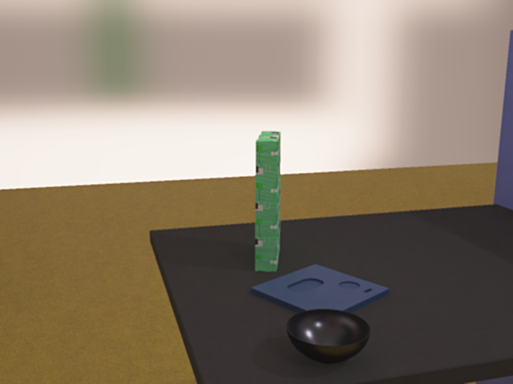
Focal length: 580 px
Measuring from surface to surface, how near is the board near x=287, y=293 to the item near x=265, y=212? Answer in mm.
42 millimeters
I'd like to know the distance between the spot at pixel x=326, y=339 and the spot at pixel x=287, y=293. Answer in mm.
167 millimeters
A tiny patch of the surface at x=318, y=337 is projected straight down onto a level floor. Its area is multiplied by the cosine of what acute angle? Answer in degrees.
39°
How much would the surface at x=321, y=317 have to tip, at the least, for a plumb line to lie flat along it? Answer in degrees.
20°
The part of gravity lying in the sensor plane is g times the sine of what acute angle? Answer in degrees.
77°
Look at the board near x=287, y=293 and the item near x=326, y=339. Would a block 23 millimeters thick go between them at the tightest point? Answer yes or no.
yes
